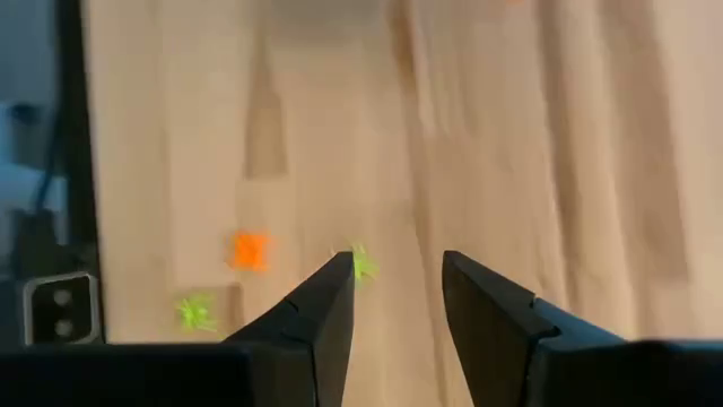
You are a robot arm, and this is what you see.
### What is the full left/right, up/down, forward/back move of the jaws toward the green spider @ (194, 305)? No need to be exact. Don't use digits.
Left: thirteen centimetres; down: ten centimetres; forward: eleven centimetres.

